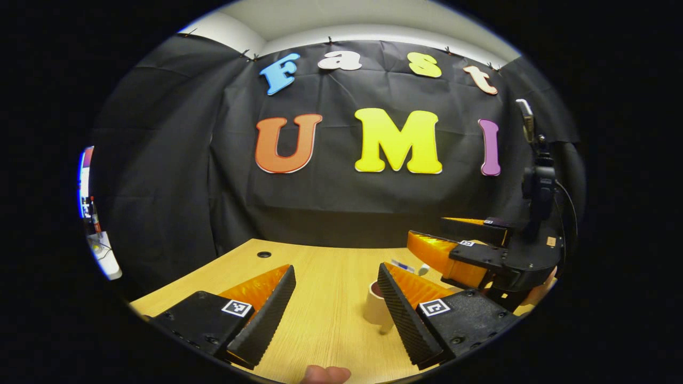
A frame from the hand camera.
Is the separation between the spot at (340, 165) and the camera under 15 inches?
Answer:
no
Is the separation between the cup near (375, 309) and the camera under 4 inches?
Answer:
no
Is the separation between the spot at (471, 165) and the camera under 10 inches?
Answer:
no
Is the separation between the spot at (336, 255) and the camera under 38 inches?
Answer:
yes
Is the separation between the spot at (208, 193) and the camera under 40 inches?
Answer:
yes
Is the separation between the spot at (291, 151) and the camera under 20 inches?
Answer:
no
